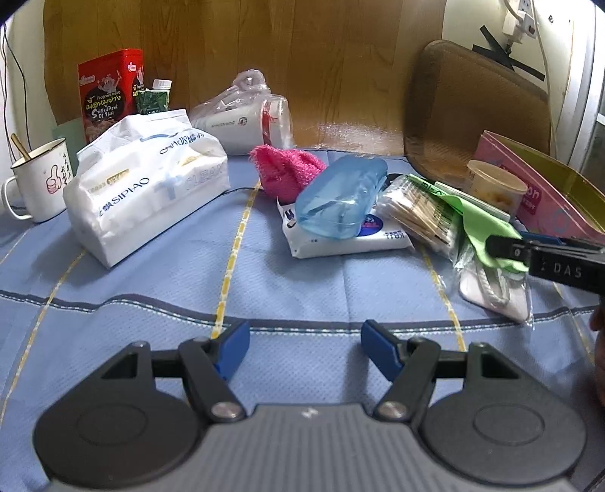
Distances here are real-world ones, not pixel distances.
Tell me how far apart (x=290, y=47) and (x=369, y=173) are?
1.017 ft

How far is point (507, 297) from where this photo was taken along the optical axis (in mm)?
183

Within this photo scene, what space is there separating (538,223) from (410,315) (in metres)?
0.249

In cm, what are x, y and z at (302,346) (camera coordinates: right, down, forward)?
(-0.4, 4.9, 15.6)

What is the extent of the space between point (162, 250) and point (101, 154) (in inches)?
3.91

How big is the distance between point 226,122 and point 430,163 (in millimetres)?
328

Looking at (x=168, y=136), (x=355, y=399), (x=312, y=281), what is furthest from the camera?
(x=168, y=136)

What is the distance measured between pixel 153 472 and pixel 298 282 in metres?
0.161

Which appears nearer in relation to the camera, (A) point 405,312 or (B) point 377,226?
(A) point 405,312

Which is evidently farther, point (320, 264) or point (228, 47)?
point (228, 47)

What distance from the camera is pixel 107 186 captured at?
17.8 cm

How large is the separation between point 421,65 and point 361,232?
15.46 inches

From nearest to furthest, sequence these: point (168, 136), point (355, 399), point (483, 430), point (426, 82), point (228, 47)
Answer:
point (483, 430) < point (355, 399) < point (168, 136) < point (228, 47) < point (426, 82)

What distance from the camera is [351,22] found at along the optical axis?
0.335 metres

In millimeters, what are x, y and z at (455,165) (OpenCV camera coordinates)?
(254, -165, 425)

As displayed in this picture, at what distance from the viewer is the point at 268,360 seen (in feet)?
0.485

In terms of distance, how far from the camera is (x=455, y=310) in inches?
7.19

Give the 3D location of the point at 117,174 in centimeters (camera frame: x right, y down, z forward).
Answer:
(-15.8, -7.1, 18.5)

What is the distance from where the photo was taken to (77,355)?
12.3 centimetres

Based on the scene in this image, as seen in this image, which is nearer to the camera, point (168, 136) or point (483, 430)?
point (483, 430)

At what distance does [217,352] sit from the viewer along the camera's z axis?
9.6 cm

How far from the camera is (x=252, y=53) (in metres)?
0.362

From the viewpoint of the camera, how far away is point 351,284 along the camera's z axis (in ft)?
0.644
